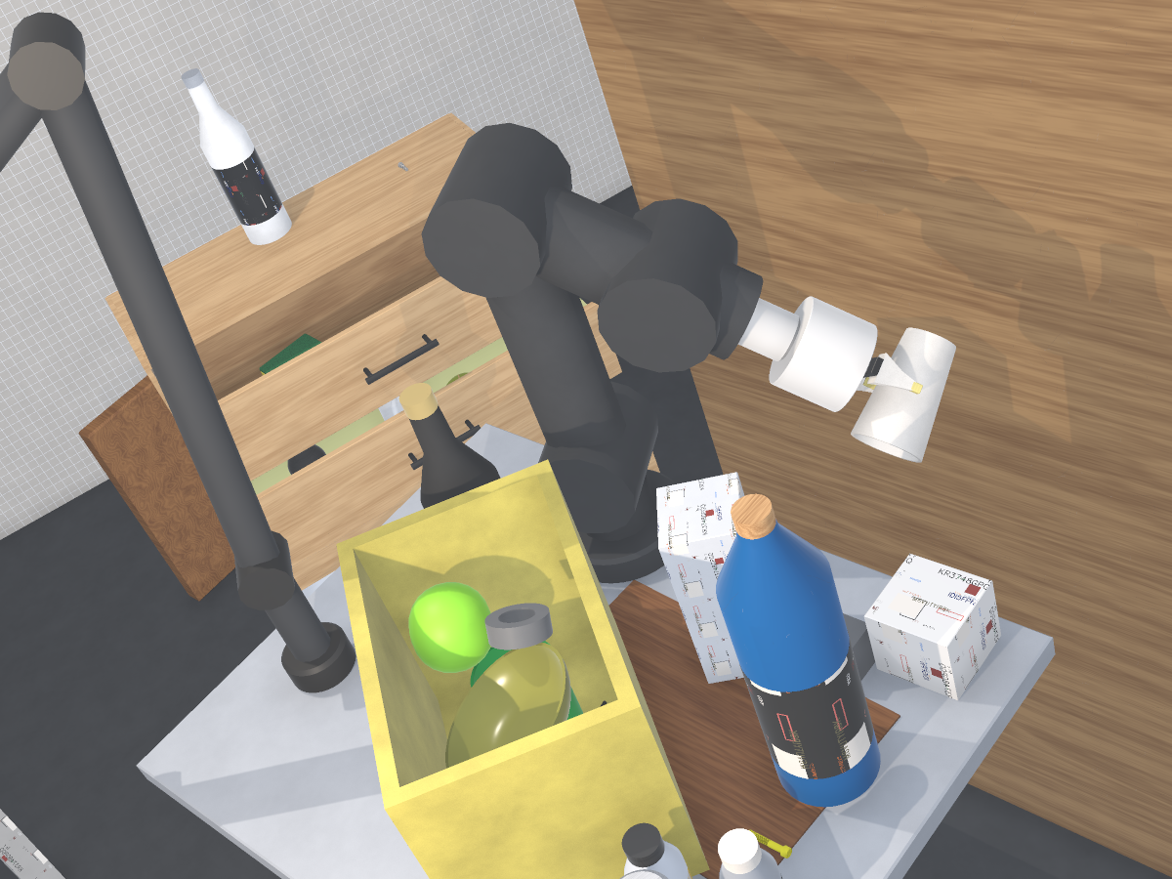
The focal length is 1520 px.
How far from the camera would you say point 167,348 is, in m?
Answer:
around 1.26 m
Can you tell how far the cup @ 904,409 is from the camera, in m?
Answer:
around 1.30 m
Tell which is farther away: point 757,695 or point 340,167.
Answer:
point 340,167
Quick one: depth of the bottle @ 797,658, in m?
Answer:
around 1.13 m
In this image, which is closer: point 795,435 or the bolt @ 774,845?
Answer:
the bolt @ 774,845
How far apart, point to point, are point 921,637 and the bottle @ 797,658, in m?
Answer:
around 0.18 m
